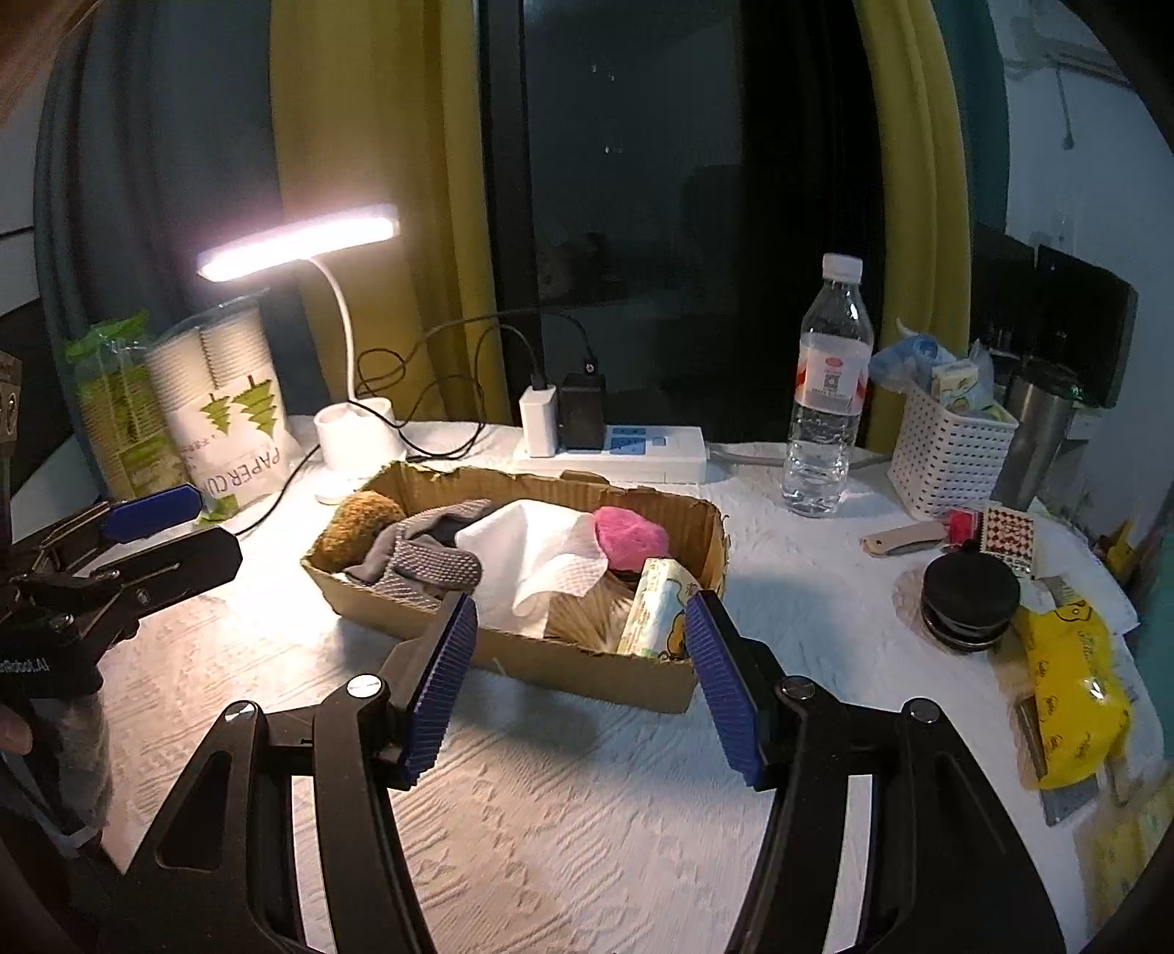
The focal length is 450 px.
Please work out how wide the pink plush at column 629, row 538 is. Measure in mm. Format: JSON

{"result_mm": 43}

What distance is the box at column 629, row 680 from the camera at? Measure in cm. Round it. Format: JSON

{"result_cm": 21}

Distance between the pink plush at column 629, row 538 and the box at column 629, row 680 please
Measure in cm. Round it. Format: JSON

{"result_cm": 9}

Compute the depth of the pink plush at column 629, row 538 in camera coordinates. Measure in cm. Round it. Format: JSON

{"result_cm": 27}

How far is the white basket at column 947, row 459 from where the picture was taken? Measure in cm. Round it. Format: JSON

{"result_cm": 30}

